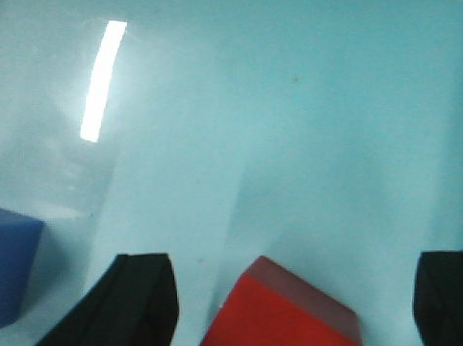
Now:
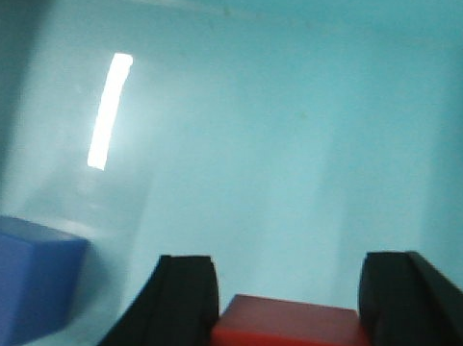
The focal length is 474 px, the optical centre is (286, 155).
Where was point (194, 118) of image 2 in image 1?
[170, 83]
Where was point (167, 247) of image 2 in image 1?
[136, 229]
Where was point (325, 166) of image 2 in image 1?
[320, 138]
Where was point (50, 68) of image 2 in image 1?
[7, 26]
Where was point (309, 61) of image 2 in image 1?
[302, 19]
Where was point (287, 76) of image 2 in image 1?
[276, 36]
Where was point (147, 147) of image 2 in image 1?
[116, 116]
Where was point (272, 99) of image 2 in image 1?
[260, 62]
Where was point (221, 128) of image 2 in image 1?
[201, 94]
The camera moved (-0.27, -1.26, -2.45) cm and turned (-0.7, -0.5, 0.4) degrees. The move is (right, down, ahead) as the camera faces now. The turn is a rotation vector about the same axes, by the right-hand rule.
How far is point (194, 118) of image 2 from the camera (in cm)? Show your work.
Match in image 1: (170, 83)
Lens distortion: small
Corrected for the turn = (170, 83) rotated by (0.7, 0.5, -0.4) degrees = (174, 78)
Shift in y = 78 - 118 = -40 px
Pixels from centre = 78 - 155 = -77 px
Depth = (focal length · move down - pixels from centre · move ahead) / shift = (474 · (-1.26) - (-77) · (-2.45)) / (-40) = (-597.24 - 188.65) / (-40) = -785.89 / (-40) = 19.6 cm
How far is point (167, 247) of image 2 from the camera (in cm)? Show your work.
Match in image 1: (136, 229)
Lens distortion: small
Corrected for the turn = (136, 229) rotated by (0.7, 0.5, -0.4) degrees = (141, 224)
Shift in x = 141 - 167 = -26 px
Pixels from centre = 141 - 286 = -145 px
Depth = (focal length · move right - pixels from centre · move ahead) / shift = (474 · (-0.27) - (-145) · (-2.45)) / (-26) = (-127.98 - 355.25) / (-26) = -483.23 / (-26) = 18.6 cm
